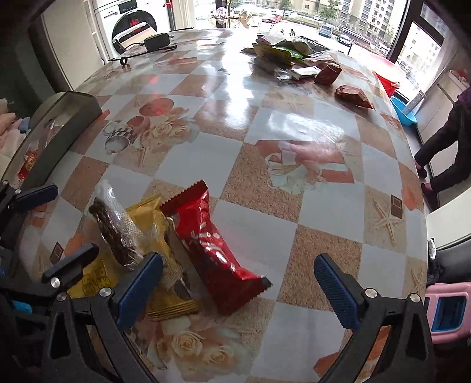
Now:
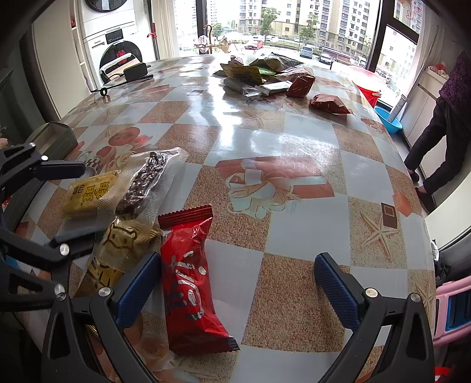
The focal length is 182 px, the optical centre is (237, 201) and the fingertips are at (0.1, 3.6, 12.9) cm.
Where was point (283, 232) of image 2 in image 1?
[313, 208]
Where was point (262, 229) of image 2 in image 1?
[296, 204]
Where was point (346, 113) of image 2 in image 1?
[368, 107]
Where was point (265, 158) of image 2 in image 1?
[298, 141]
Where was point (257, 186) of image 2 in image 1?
[292, 166]
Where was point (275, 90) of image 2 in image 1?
[305, 75]
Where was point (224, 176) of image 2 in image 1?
[263, 154]
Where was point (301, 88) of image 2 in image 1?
[329, 77]
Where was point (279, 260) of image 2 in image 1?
[309, 231]
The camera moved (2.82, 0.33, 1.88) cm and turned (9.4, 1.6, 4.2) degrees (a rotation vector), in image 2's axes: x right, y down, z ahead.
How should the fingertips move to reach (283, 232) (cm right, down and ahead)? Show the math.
Match in image 1: (313, 208)
Lens distortion: too large to triangulate
Estimated depth ≈ 12.2 cm
Right of the camera ≈ 3.2 cm
Down from the camera ≈ 2.2 cm
From the fingertips = (right, down, depth) − fingertips = (3.2, 2.2, 12.2) − (0.1, 3.6, 12.9) = (3.1, -1.4, -0.7) cm
Would closing now pinch that exact spot? maybe
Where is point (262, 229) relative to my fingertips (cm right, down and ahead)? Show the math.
Match in image 1: (296, 204)
Lens distortion: too large to triangulate
Estimated depth ≈ 12.3 cm
Right of the camera = (x − centre x) × depth ÷ focal length = (262 − 237) × 12.3 ÷ 182 = 1.7 cm
Down from the camera = (y − centre y) × depth ÷ focal length = (229 − 201) × 12.3 ÷ 182 = 1.9 cm
From the fingertips = (right, down, depth) − fingertips = (1.7, 1.9, 12.3) − (0.1, 3.6, 12.9) = (1.6, -1.7, -0.6) cm
Would closing now pinch that exact spot? no
